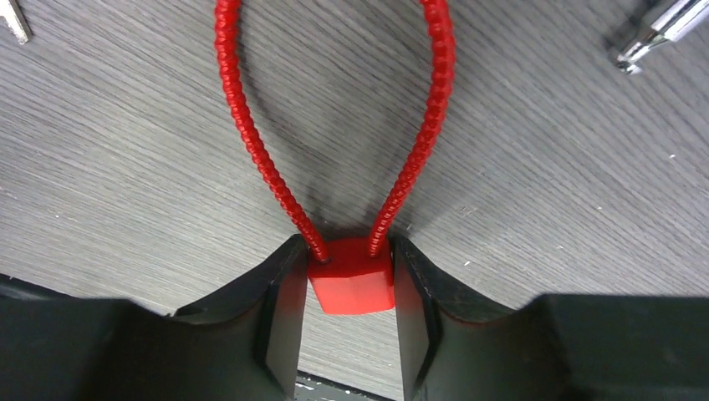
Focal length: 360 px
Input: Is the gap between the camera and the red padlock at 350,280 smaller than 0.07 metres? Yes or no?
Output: no
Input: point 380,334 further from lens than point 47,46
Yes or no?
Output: yes
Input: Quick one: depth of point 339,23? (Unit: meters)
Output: approx. 0.090 metres
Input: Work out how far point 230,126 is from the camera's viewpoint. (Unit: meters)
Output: approx. 0.115 metres
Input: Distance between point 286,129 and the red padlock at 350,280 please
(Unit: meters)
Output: approx. 0.061 metres
